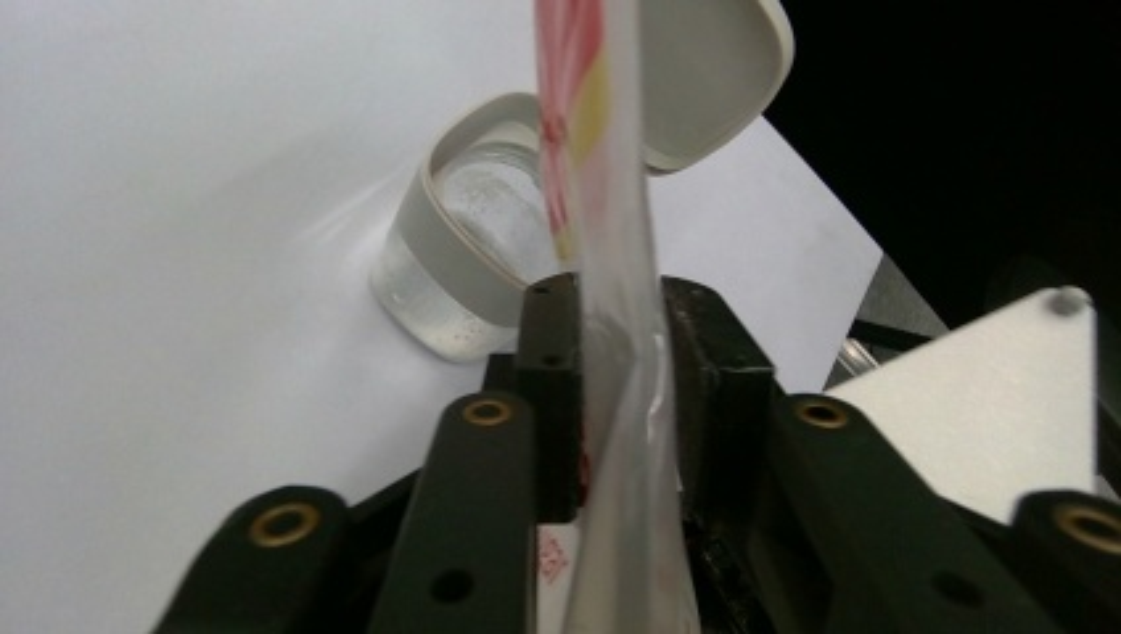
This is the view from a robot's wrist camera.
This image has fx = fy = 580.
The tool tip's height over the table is eighteen centimetres.
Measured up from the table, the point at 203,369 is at zero centimetres.
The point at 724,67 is fifteen centimetres above the table.
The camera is twenty-seven centimetres above the table.
